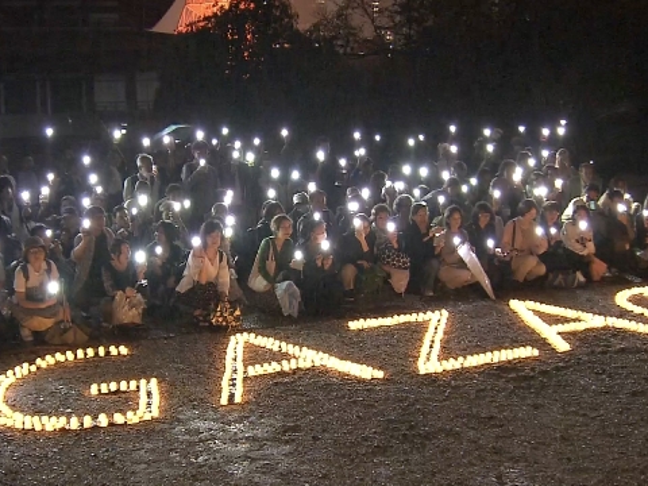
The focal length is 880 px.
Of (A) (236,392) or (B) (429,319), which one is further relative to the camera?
(B) (429,319)

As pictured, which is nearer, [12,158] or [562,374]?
[562,374]

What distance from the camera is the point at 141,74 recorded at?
27.2m

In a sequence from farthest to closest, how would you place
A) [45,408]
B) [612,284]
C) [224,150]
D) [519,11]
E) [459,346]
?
[519,11], [224,150], [612,284], [459,346], [45,408]

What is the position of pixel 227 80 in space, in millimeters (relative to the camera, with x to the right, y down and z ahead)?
(-2341, -3945, 21256)

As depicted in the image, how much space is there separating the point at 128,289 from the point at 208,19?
15.7 meters

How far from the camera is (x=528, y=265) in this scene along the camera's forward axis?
32.0 ft

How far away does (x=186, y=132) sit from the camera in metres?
20.2

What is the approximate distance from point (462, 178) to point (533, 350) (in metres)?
4.91

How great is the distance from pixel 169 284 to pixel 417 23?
14619 mm

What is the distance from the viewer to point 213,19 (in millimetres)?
22116

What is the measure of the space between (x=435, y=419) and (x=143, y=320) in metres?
3.58

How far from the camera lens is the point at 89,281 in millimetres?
8376

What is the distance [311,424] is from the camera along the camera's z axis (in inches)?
236

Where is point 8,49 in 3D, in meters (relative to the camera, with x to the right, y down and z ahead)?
(-9.32, -5.73, 25.70)

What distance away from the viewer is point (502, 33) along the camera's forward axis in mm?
19786

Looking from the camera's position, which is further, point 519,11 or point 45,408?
point 519,11

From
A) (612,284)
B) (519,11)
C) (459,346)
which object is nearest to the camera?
(459,346)

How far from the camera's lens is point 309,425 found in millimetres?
5981

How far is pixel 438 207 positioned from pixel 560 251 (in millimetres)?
1582

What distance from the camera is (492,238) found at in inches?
394

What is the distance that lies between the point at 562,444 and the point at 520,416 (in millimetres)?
507

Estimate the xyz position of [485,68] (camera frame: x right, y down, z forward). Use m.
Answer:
(3.64, -3.95, 20.04)
